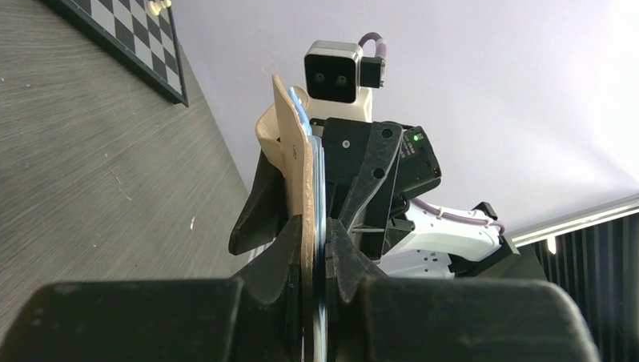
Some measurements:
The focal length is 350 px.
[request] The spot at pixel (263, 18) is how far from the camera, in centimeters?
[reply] Estimated at 68.0 centimeters.
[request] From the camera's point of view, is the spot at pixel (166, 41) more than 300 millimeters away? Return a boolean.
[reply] True
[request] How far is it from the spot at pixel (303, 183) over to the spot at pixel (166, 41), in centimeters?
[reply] Roughly 54.2 centimeters in a straight line.
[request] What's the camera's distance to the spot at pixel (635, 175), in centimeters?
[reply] 84.8 centimeters.
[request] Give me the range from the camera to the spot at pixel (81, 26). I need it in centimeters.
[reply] The depth is 37.4 centimeters.
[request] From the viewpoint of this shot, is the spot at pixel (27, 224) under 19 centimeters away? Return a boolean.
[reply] False
